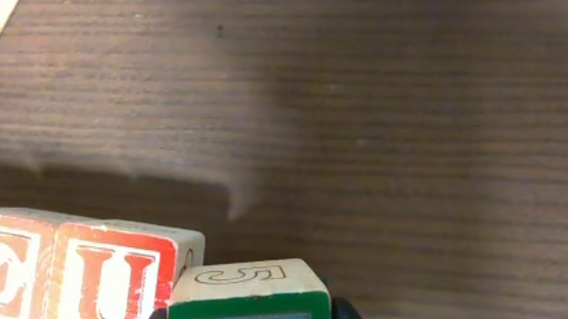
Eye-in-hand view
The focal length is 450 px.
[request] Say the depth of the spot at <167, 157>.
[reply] 13.1 cm
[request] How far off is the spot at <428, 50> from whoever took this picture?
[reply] 13.2 cm
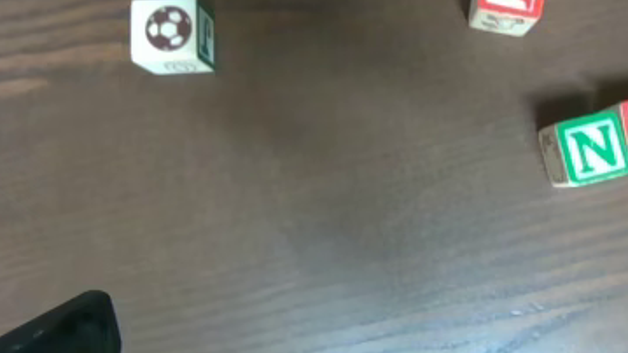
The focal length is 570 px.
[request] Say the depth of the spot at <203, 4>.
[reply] 29.4 cm
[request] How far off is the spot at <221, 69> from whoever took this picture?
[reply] 29.2 cm
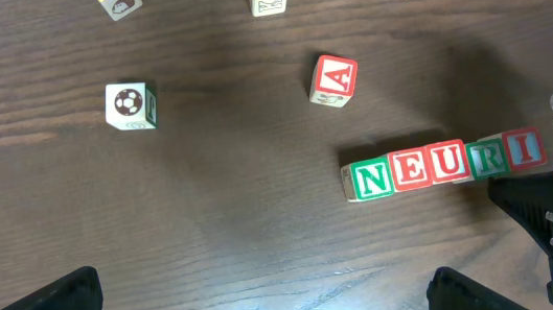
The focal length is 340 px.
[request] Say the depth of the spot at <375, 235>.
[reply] 27.9 cm
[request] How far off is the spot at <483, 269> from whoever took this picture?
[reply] 28.0 cm
